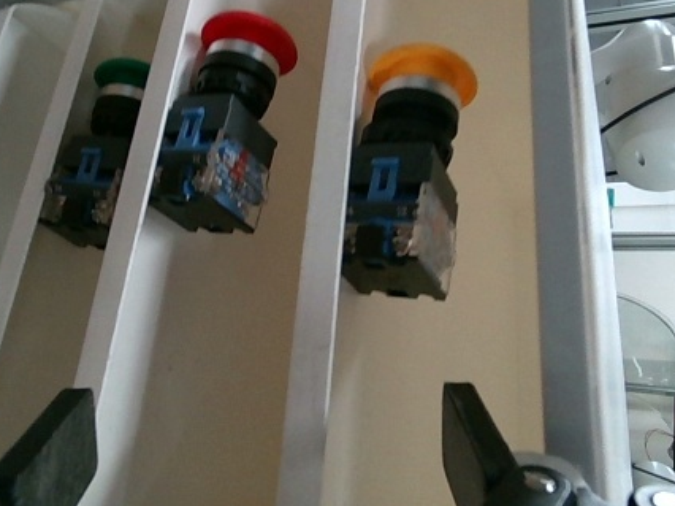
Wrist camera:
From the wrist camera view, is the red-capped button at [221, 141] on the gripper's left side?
Yes

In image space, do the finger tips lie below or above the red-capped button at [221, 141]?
Below

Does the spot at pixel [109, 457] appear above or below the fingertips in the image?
Below

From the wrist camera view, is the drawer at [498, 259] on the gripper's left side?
No

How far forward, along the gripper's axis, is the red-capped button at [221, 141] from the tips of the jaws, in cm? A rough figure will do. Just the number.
4

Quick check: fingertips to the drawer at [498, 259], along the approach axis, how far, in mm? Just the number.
32

